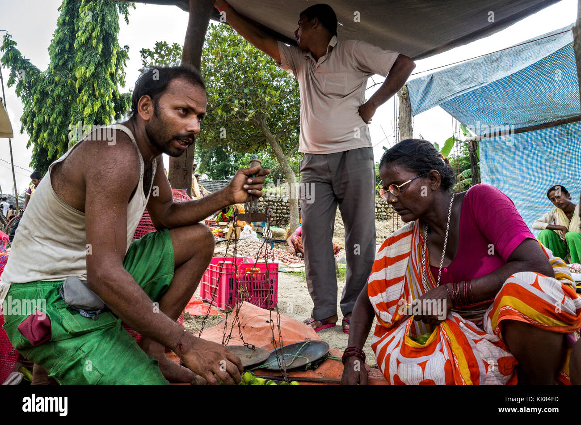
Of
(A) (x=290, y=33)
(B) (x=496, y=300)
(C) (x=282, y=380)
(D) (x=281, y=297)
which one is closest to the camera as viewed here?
(B) (x=496, y=300)

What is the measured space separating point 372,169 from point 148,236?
190cm

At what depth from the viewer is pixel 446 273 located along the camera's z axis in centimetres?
204

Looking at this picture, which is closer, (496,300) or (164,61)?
(496,300)

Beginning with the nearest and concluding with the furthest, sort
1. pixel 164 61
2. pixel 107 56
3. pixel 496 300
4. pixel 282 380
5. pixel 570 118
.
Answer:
pixel 496 300 < pixel 282 380 < pixel 570 118 < pixel 164 61 < pixel 107 56

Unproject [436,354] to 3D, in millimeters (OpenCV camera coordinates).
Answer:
(657, 641, 1783)

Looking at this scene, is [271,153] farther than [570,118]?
Yes

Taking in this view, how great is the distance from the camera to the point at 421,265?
2.12 metres

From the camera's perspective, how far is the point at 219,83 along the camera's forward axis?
11.3 metres

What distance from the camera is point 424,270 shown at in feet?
6.94

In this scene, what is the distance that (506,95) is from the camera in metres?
6.23

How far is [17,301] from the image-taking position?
1.65 m

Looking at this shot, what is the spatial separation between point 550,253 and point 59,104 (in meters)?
23.7

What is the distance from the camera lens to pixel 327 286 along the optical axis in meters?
3.23

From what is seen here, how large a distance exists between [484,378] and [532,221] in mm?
6611

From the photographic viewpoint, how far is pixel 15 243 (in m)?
1.74

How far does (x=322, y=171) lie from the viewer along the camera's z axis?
10.8 ft

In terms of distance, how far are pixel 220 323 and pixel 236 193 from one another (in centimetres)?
180

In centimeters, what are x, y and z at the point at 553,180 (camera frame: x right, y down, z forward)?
(446, -55, 672)

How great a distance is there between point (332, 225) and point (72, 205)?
7.08 feet

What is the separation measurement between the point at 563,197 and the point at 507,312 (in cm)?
555

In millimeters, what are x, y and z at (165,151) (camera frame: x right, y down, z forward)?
(-595, -290, 1881)

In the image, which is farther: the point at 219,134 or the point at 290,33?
the point at 219,134
